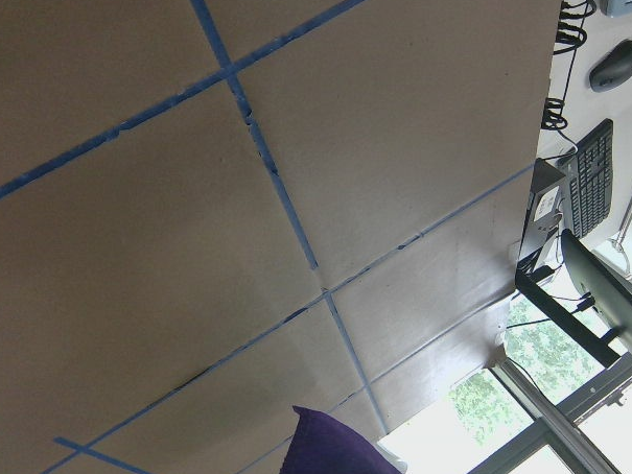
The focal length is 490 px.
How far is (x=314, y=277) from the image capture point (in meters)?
0.680

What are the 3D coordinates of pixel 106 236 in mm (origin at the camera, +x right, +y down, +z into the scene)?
(-199, 0, 464)

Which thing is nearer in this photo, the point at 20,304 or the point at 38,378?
the point at 20,304

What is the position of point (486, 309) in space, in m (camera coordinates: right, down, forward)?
(0.390, 0.166, 1.108)

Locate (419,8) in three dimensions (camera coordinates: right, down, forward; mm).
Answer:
(101, -224, 475)

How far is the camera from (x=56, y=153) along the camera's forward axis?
39.0 centimetres

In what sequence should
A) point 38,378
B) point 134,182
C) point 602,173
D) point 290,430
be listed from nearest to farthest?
point 134,182 → point 38,378 → point 290,430 → point 602,173

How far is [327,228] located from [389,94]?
0.606 ft

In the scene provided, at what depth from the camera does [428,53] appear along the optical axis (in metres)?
0.519

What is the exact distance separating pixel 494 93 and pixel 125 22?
452 millimetres

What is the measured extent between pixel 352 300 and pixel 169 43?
502 mm

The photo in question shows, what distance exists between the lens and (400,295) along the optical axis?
0.850 metres

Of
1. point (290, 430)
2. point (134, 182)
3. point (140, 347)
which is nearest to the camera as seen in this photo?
point (134, 182)

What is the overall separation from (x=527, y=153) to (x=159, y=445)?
0.735 meters

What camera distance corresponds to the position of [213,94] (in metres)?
0.425

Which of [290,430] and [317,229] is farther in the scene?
[290,430]

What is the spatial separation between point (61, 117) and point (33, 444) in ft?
1.481

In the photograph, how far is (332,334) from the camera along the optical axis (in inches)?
32.10

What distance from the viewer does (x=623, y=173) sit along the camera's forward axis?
127.1cm

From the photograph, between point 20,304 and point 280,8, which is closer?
point 280,8

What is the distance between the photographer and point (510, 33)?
0.562m

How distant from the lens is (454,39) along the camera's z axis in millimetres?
524

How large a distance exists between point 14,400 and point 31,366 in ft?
0.184
